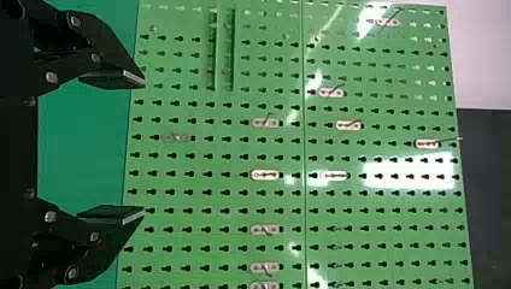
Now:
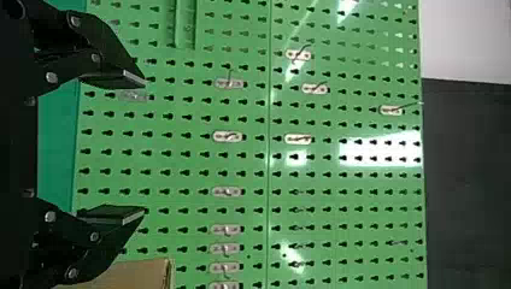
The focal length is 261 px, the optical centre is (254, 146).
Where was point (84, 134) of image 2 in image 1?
[131, 175]
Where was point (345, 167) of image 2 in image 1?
[382, 203]
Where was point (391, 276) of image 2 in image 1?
out of view
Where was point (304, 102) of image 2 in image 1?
[338, 139]
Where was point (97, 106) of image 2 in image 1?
[142, 148]
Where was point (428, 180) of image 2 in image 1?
[470, 213]
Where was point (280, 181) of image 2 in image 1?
[317, 218]
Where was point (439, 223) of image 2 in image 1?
[485, 260]
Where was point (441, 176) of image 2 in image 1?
[484, 209]
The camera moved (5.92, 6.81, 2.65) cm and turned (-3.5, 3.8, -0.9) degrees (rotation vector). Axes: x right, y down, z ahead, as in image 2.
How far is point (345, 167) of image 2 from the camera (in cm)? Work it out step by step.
In image 1: (382, 203)
Lens distortion: small
Corrected for the turn = (382, 203) rotated by (3.5, -3.8, 0.9) degrees = (359, 187)
Disparity in y = 187 − 167 = 20 px
Pixels from centre = 187 − 146 = 41 px
Depth = (focal length × move down − pixels from centre × move ahead) / disparity = (261 × 6.81 − 41 × 2.65) / 20 = (1777.41 − 108.65) / 20 = 1668.76 / 20 = 83.4 cm
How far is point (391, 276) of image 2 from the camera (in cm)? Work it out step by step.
In image 1: out of view, so can't triangulate
Depth ≈ 84.6 cm
